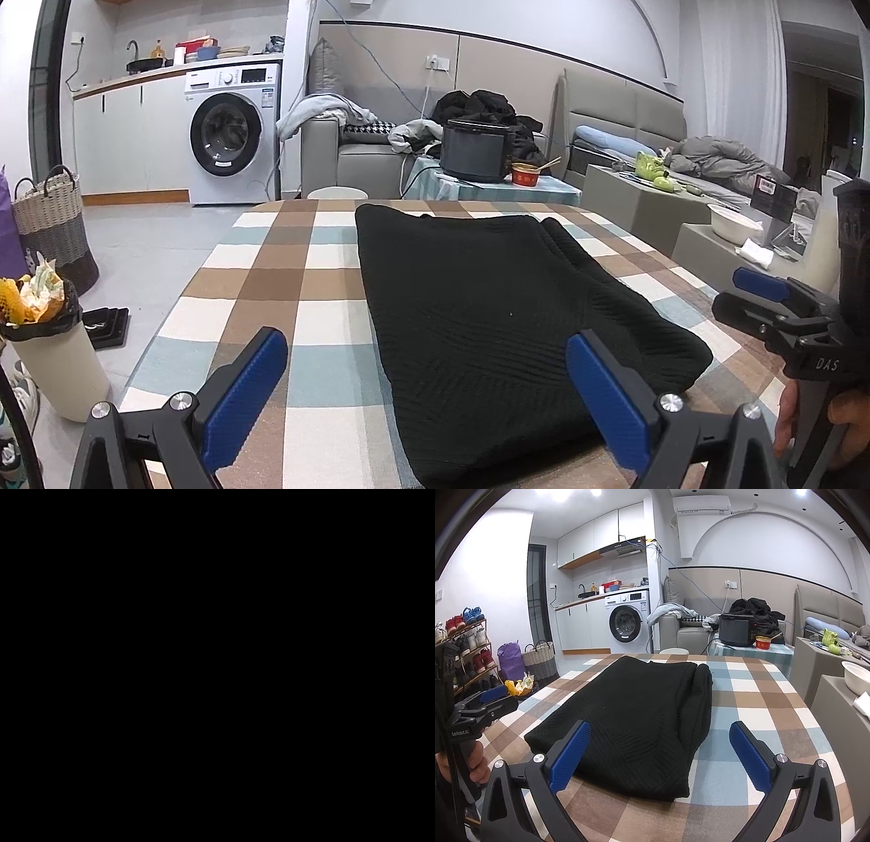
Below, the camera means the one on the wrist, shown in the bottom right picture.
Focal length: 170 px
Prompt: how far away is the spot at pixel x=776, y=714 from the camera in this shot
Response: 10.4 in

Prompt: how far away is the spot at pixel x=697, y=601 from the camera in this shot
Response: 95.7 in

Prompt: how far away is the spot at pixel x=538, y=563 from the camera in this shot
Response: 76.3 in

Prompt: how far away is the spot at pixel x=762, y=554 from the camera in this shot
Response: 72.9 in

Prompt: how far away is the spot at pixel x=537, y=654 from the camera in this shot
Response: 53.6 in

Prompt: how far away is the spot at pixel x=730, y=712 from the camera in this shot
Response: 11.6 in

